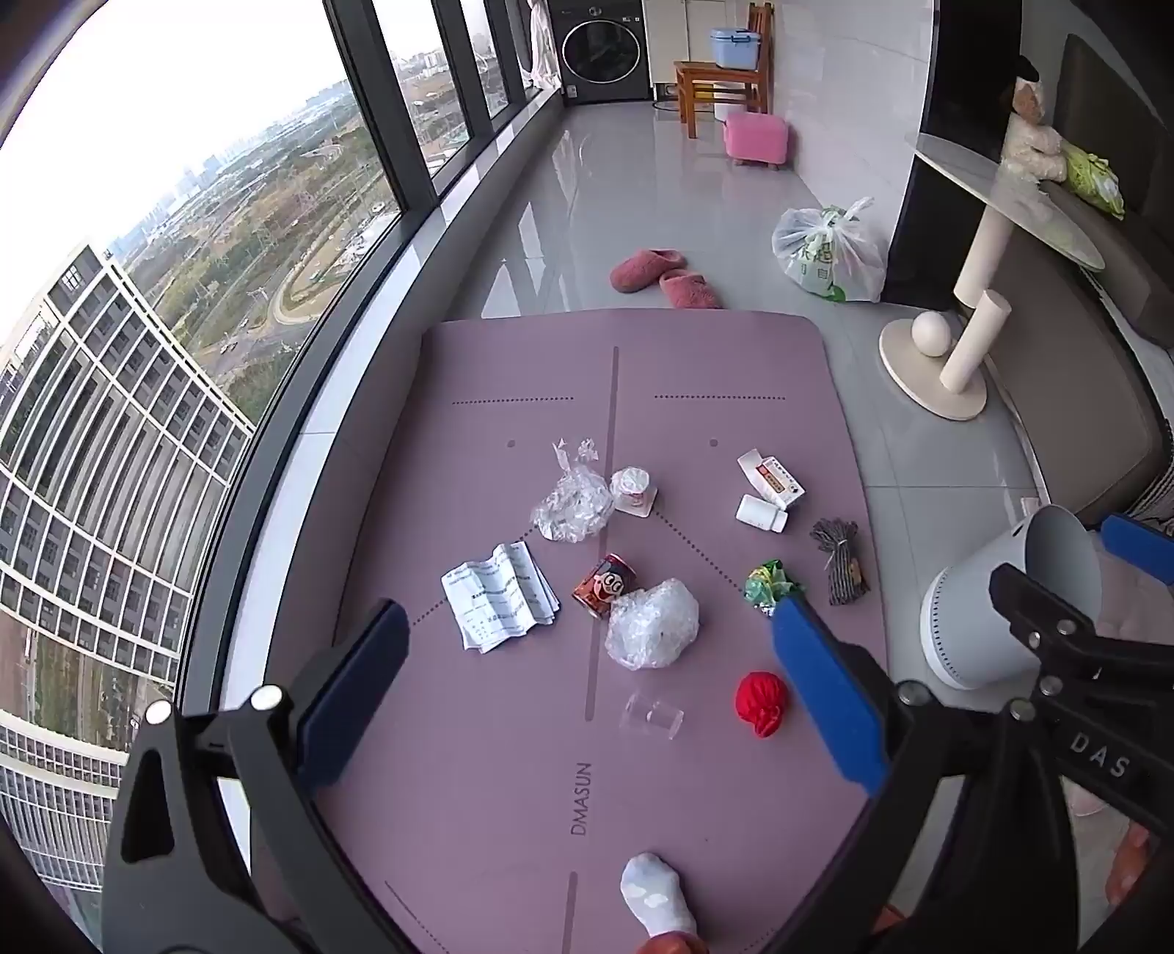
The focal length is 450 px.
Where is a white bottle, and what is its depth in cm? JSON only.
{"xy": [756, 511], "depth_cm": 70.9}
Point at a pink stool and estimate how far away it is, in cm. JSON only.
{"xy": [756, 137], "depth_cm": 139.4}
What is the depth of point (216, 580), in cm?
58.0
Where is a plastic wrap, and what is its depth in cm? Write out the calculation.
Pixel: (580, 505)
Opposite edges: (556, 485), (614, 505)
Apparent size = sqrt((614 - 556)^2 + (505 - 485)^2) = 61 px
Physical size: about 10.3 cm
Distance = focal length * physical size / apparent size = 450 * 10.3 / 61 = 76.0 cm
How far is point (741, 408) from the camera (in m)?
0.864
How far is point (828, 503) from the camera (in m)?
0.736
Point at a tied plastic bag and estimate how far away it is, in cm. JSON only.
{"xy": [825, 249], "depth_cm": 90.9}
